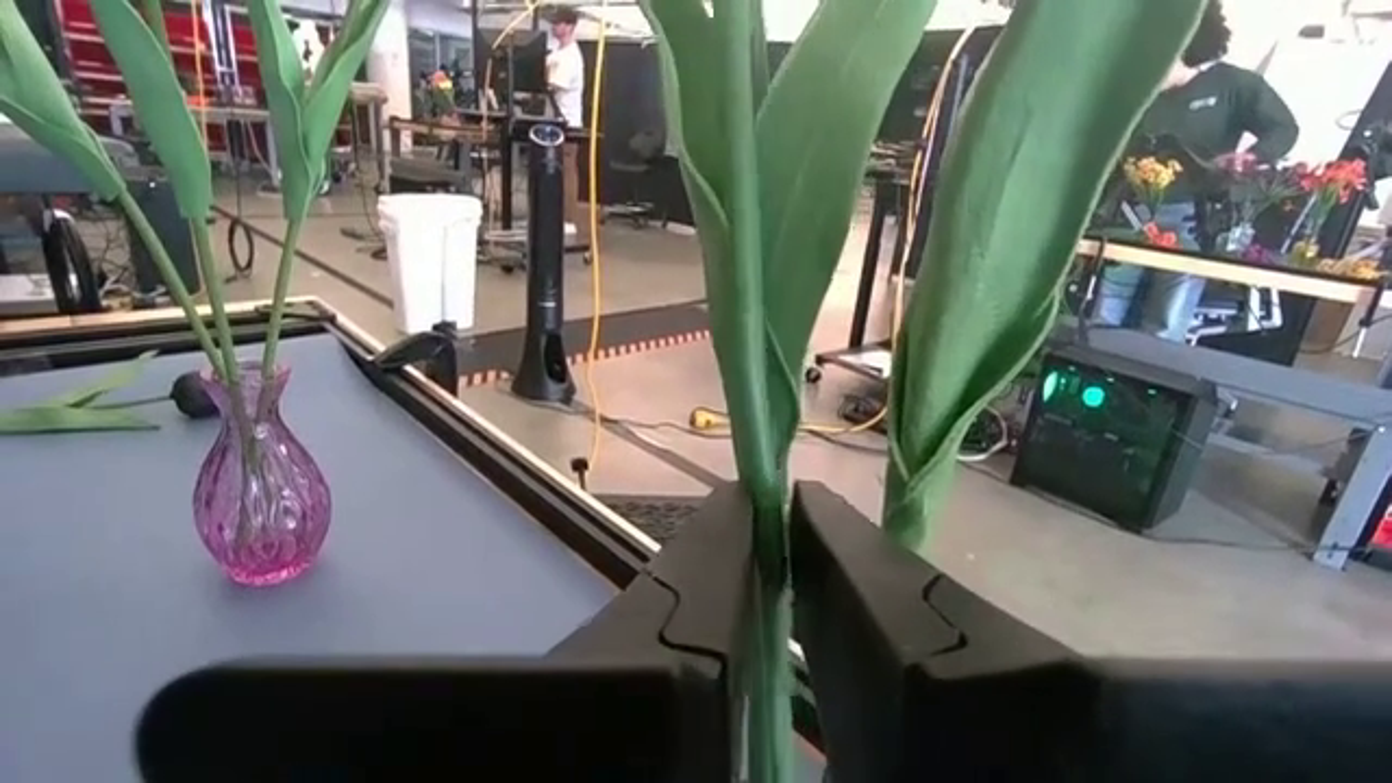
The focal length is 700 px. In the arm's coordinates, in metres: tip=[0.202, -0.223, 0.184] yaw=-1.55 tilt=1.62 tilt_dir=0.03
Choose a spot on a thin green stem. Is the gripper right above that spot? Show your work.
Thin green stem: pixel (757, 425)
Going straight down, the gripper lands at: (774, 514)
Gap right in the image ≈ -0.004 m
Gap up in the image ≈ -0.001 m
Image right, in the arm's axes = (cos(yaw), sin(yaw)) = (cos(-1.55), sin(-1.55)) = (0.021, -1.000)
Image up, in the arm's axes = (-sin(yaw), cos(yaw)) = (1.000, 0.021)
Move = gap right × image right + gap up × image up = -0.004 × (0.021, -1.000) + (-0.001) × (1.000, 0.021) = (-0.001, 0.004) m
New position = tip + move = (0.202, -0.223) + (-0.001, 0.004) = (0.201, -0.219) m
Distance to move = √((-0.001)² + 0.004²) = 0.004 m
Lined up (within 0.02 m)? 0.004 < 0.02, so yes
